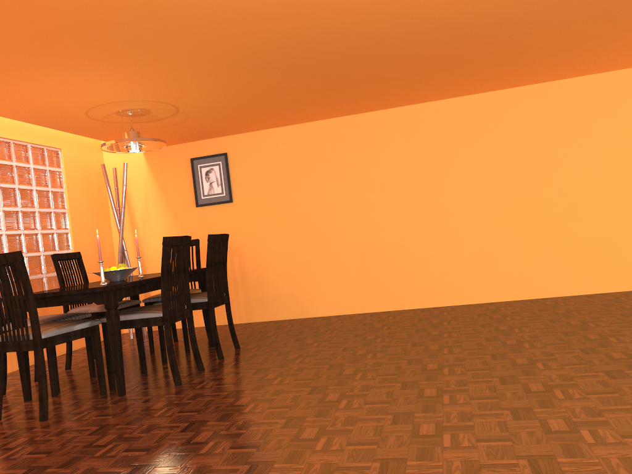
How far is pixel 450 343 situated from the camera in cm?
317

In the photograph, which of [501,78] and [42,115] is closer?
[42,115]

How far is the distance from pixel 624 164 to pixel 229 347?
10.9ft

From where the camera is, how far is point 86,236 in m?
4.90

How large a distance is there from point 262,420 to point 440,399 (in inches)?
28.2

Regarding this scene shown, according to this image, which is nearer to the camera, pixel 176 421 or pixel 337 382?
pixel 176 421

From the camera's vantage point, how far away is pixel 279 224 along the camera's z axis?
4902 millimetres

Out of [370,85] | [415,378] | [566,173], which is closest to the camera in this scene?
[415,378]

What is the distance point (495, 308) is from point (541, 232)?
77 centimetres

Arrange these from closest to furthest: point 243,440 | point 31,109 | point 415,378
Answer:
point 243,440 → point 415,378 → point 31,109

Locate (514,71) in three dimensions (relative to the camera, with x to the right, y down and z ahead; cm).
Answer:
(142, -118, 391)

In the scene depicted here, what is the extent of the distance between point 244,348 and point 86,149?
260 cm

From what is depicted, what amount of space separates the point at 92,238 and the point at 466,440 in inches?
163

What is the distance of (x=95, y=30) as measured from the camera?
2397 millimetres

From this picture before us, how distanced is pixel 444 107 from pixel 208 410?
3.21 metres

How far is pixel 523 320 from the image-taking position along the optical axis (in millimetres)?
3585

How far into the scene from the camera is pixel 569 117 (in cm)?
433

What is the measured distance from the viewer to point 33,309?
8.44ft

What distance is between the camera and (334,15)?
2536mm

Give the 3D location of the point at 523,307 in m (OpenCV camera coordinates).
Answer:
(1.54, 0.53, 4.08)

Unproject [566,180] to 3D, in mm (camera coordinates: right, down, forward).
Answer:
(1993, -449, 4349)

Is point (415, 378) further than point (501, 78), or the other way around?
point (501, 78)

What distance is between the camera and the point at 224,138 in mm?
4997
